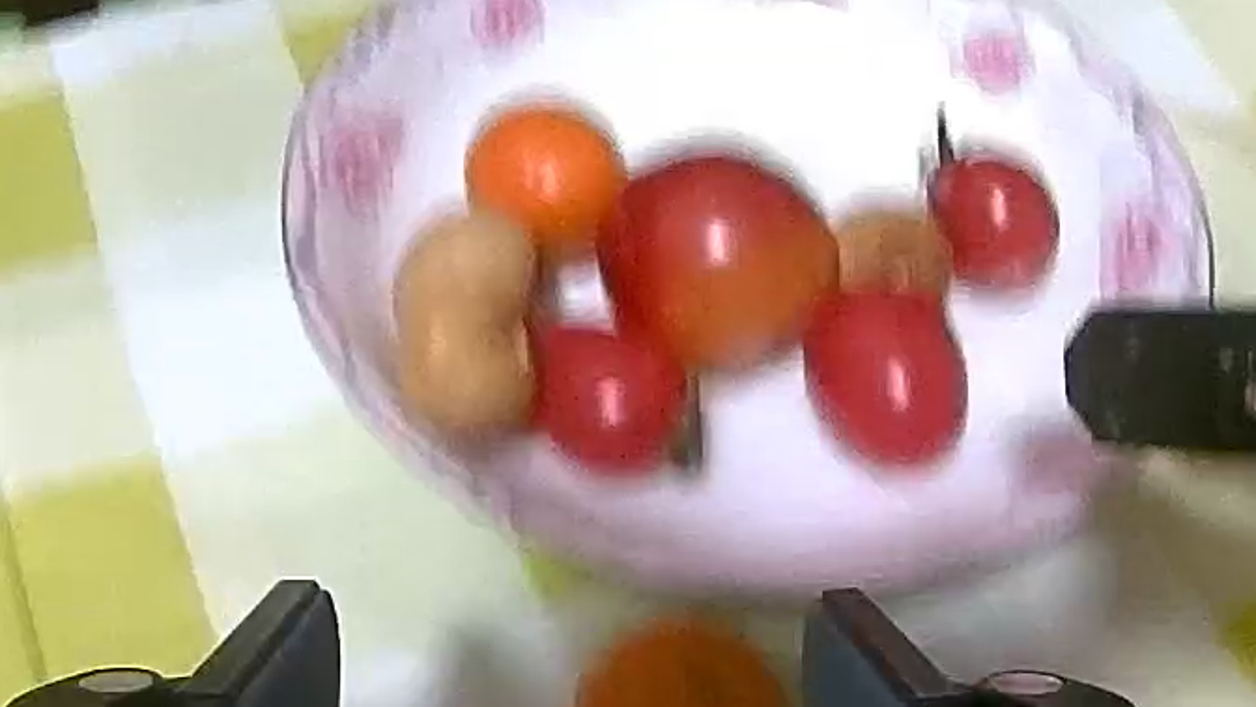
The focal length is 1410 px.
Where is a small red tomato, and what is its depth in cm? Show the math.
Pixel: (879, 352)
Edges: (884, 292), (884, 464)
Apparent span = 464 - 292 = 172 px
Actual span ≈ 3.1 cm
Distance from the camera = focal length · actual span / apparent span = 1410 · 3.1 / 172 = 25.4 cm
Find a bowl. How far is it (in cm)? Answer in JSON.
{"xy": [795, 40], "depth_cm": 32.7}
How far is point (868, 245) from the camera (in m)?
0.264
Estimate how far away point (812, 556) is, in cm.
23.4
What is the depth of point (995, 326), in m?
0.282
